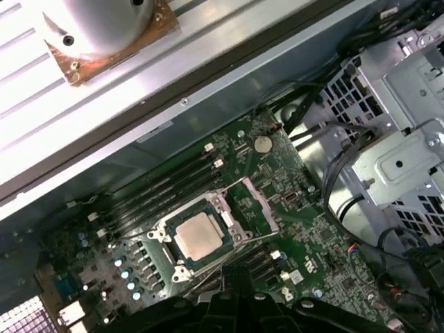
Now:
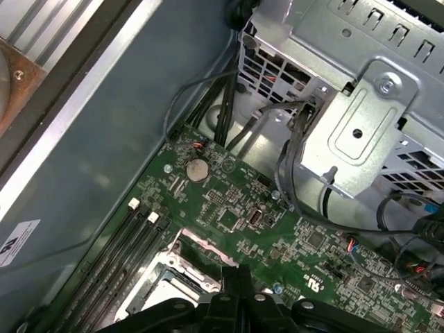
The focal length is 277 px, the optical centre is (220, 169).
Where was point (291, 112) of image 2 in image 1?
[349, 134]
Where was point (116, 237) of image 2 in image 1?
[182, 165]
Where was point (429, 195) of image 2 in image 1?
[426, 237]
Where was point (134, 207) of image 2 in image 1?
[207, 150]
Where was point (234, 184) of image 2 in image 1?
[285, 167]
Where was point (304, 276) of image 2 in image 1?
[306, 257]
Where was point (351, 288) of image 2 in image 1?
[336, 282]
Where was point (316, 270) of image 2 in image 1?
[316, 256]
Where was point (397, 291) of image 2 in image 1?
[368, 299]
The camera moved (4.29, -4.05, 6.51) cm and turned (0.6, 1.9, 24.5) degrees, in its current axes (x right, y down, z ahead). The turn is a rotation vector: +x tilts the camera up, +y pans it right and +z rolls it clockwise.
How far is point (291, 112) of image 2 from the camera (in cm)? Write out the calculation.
Same point in image 1: (349, 134)
Lens distortion: small
With the camera's turn undone = (349, 134) rotated by (-0.6, -1.9, -24.5) degrees = (313, 90)
Shift in x = 313 - 291 = 22 px
Pixels from centre = 313 - 220 = 93 px
Depth = (focal length × move right - pixels from centre × move ahead) / shift = (277 × 4.29 - 93 × 6.51) / 22 = (1188.33 - 605.43) / 22 = 582.9 / 22 = 26.5 cm
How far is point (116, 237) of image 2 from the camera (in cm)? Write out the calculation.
Same point in image 1: (182, 165)
Lens distortion: small
With the camera's turn undone = (182, 165) rotated by (-0.6, -1.9, -24.5) degrees = (175, 186)
Shift in x = 175 - 116 = 59 px
Pixels from centre = 175 - 220 = -45 px
Depth = (focal length × move right - pixels from centre × move ahead) / shift = (277 × 4.29 - (-45) × 6.51) / 59 = (1188.33 - (-292.95)) / 59 = 1481.28 / 59 = 25.1 cm
